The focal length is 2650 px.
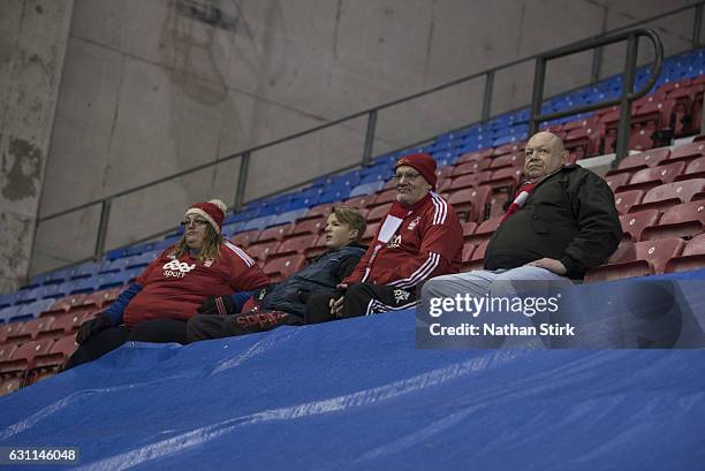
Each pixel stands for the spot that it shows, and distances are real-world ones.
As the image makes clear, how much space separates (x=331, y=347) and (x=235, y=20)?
16660mm

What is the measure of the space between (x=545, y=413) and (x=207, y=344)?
433 centimetres

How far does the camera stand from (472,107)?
27781mm

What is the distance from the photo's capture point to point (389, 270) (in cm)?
1007

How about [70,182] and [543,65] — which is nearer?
[543,65]

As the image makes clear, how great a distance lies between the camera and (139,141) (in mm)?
24422

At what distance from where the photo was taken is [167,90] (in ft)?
81.0

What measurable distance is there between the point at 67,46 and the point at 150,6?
117 cm

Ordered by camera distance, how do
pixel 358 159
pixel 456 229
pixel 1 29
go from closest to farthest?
pixel 456 229 → pixel 1 29 → pixel 358 159

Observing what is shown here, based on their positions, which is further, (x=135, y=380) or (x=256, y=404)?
(x=135, y=380)

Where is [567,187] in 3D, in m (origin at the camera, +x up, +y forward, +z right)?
(0.17, 9.41, 0.76)

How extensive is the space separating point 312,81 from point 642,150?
1052 centimetres

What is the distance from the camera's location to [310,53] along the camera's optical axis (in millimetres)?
26344

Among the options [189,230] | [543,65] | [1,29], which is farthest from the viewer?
[1,29]

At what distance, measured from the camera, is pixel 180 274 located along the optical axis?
11.9 meters

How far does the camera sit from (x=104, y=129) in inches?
947

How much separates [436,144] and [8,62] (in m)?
4.28

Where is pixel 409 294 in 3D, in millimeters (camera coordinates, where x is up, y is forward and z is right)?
(-217, 9805, 211)

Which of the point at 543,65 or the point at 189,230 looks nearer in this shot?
the point at 189,230

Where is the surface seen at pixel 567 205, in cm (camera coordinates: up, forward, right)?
(10, 927, 75)

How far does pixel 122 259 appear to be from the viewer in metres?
21.6

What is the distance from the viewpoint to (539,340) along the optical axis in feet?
24.4

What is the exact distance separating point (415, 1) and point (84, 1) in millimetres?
4765
